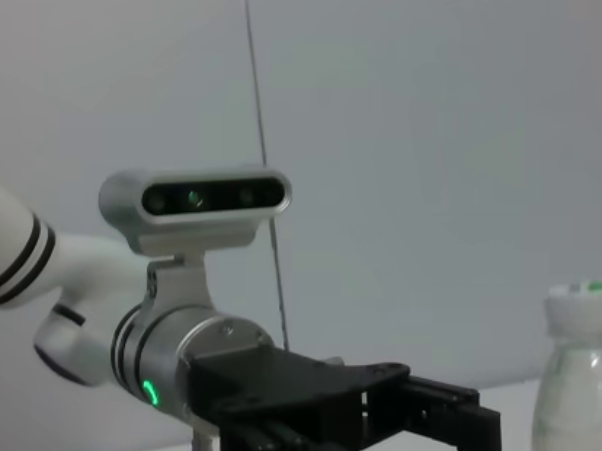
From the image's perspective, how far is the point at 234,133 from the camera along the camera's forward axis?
2.700ft

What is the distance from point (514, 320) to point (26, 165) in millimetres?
493

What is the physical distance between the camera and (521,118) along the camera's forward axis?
87.9 cm

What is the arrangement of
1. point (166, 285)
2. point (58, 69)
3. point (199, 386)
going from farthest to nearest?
point (58, 69), point (166, 285), point (199, 386)

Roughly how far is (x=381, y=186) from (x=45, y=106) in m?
0.32

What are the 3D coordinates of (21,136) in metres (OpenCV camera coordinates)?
(-0.244, -0.079, 0.787)

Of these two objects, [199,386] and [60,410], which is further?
[60,410]

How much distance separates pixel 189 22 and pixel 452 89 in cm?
26.4

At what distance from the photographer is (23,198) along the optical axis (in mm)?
792

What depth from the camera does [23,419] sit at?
2.673 ft

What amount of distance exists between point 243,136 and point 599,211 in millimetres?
379

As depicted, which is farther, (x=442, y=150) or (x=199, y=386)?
(x=442, y=150)

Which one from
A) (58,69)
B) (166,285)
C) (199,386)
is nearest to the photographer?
(199,386)

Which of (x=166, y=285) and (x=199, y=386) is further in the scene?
(x=166, y=285)

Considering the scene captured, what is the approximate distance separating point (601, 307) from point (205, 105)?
1.693 ft

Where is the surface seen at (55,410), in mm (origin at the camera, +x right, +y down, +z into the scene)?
(-219, 166, 819)

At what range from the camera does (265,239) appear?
2.758ft

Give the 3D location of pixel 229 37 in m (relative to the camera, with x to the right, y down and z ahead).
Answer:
(-0.067, -0.175, 0.814)

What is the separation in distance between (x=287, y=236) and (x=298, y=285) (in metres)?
0.05

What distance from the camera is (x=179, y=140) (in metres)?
0.81

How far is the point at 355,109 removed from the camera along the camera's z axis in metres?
0.84

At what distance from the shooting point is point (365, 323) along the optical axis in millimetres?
865

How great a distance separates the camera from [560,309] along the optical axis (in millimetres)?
377
